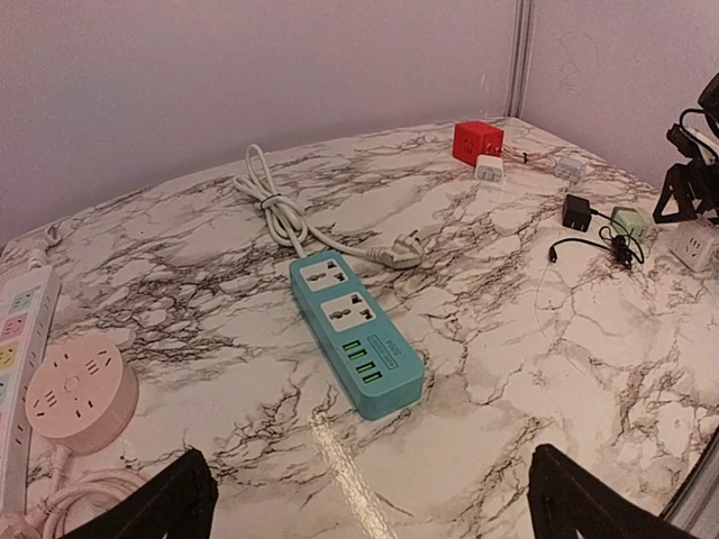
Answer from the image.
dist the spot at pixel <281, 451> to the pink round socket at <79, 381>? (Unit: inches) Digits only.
6.8
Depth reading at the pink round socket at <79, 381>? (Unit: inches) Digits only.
9.1
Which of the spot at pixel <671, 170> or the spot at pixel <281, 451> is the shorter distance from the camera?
spot at pixel <281, 451>
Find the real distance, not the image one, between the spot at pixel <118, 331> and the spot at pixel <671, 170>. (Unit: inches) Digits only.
24.7
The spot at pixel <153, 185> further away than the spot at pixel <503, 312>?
Yes.
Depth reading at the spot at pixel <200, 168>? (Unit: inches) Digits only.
24.0
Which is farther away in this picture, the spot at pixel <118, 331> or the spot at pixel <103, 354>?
spot at pixel <118, 331>
